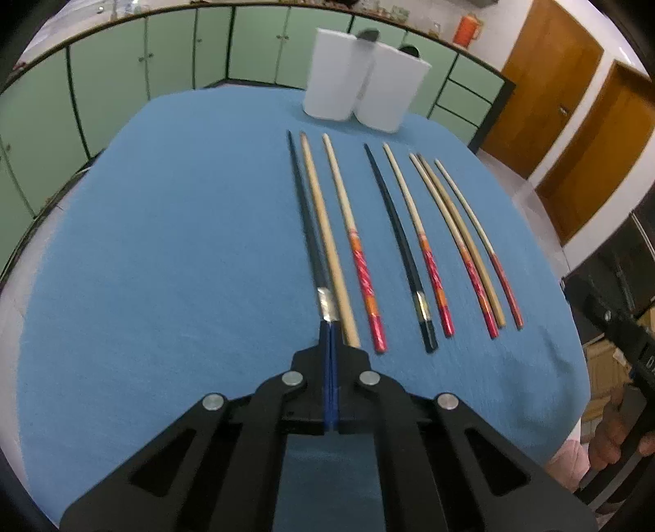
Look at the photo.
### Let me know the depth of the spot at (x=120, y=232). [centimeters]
14.1 cm

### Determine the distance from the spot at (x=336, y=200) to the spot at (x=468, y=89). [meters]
1.836 m

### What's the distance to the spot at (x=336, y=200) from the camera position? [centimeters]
20.5 cm

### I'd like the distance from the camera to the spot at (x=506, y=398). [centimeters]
13.6 cm

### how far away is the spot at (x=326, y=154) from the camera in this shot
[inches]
9.6 in

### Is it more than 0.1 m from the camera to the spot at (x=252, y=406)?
nope

